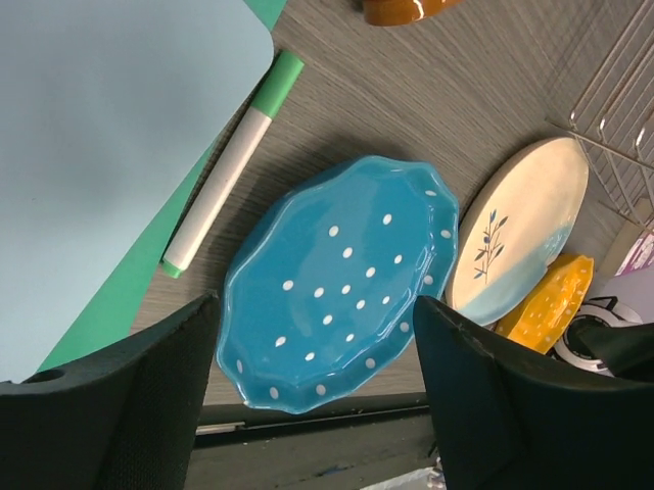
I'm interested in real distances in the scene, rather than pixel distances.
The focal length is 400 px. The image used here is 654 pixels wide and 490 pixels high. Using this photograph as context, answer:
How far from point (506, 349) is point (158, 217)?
157 mm

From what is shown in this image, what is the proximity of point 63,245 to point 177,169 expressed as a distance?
0.183ft

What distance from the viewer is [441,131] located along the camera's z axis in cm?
27.8

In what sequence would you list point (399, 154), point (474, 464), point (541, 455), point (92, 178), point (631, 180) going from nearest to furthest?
point (541, 455), point (474, 464), point (92, 178), point (399, 154), point (631, 180)

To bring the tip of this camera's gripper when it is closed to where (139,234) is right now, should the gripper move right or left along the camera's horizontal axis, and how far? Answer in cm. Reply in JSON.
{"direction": "left", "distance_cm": 8.2}

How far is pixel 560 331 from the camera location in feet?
1.904

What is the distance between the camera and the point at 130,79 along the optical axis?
0.147m

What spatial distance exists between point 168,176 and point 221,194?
2.7 centimetres

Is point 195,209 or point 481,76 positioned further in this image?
point 481,76

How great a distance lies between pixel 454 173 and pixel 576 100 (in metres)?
0.161

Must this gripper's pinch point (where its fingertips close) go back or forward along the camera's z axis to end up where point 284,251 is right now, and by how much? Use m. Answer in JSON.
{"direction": "forward", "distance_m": 0.082}

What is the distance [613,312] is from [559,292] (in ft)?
0.554

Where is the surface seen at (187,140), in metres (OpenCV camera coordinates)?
(-0.060, -0.045, 0.170)

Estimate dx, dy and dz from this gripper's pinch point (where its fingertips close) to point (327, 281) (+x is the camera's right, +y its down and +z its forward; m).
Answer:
(0.003, 0.004, 0.117)

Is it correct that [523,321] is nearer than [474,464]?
No

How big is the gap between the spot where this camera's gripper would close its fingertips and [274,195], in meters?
0.092

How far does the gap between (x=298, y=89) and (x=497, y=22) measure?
0.503 ft

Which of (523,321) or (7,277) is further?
(523,321)

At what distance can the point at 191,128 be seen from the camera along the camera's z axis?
168 millimetres

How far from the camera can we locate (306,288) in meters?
0.258

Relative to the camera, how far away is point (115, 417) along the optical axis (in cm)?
7.2

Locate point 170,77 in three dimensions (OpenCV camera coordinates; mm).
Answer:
(-61, -66, 154)

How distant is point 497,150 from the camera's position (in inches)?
12.84

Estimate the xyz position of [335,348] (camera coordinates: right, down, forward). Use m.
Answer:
(0.006, 0.078, 0.307)

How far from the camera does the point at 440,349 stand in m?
0.114

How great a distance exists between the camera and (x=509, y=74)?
0.953ft

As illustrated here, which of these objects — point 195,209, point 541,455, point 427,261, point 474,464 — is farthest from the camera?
point 427,261
